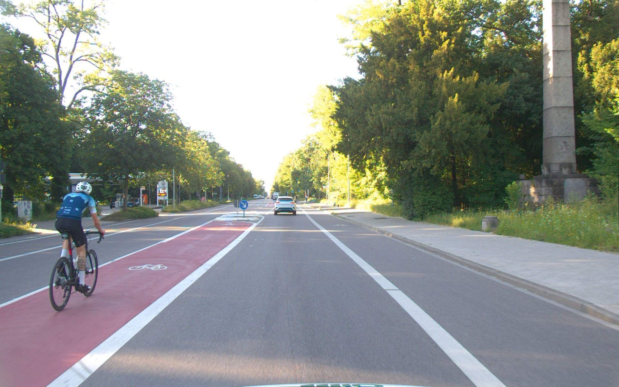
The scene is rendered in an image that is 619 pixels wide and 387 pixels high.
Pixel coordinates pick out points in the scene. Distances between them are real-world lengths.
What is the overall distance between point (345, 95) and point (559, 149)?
1125 cm

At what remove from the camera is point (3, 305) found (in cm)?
724

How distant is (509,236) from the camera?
55.8 ft

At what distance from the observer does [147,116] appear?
130ft

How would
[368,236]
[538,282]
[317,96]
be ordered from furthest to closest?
[317,96] > [368,236] > [538,282]

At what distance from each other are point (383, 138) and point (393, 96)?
2721mm

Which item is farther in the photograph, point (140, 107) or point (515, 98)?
point (140, 107)

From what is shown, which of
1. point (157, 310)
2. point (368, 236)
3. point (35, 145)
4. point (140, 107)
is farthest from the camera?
point (140, 107)

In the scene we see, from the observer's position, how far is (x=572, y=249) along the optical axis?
13040 mm

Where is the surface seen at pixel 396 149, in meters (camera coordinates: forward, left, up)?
(25.56, -4.01, 1.91)

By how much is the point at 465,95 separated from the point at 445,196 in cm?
526

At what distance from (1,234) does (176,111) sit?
21.9m

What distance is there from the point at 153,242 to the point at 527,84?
19822 mm

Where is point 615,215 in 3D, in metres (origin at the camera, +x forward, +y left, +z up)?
(15.35, -8.86, -0.70)

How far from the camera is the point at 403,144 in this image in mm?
28104

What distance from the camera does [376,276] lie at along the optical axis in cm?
991

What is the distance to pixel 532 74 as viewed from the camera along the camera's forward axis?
3038 cm

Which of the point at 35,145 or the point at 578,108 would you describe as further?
the point at 35,145

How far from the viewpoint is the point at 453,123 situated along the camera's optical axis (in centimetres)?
2350

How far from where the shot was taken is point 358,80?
30.2m

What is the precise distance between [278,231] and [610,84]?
16.4 metres

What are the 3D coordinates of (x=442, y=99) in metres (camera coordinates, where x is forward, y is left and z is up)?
(24.50, -6.03, 4.06)

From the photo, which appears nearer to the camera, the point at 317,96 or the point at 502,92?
the point at 502,92
